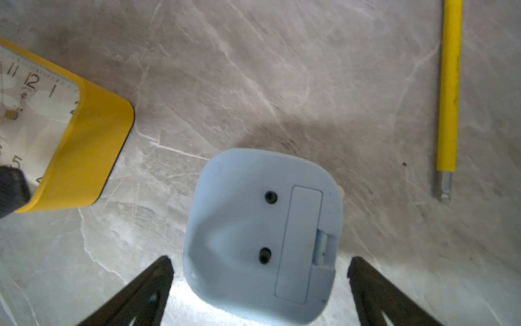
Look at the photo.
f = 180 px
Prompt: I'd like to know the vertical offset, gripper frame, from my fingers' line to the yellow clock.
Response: That's 4.9 centimetres up, gripper frame.

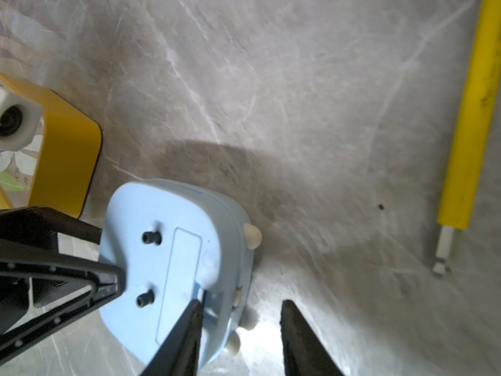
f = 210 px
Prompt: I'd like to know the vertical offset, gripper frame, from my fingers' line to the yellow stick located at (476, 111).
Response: That's 7.6 centimetres up, gripper frame.

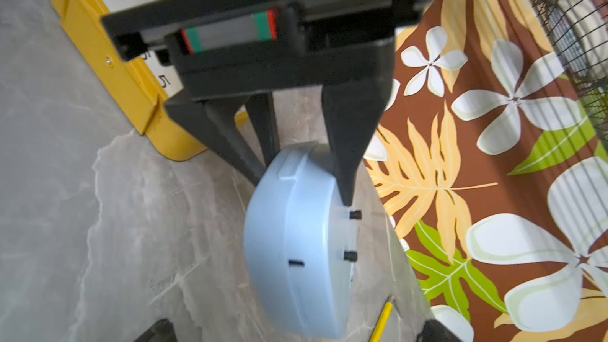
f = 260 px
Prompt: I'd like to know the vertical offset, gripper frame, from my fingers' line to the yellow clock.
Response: That's 7.0 centimetres up, gripper frame.

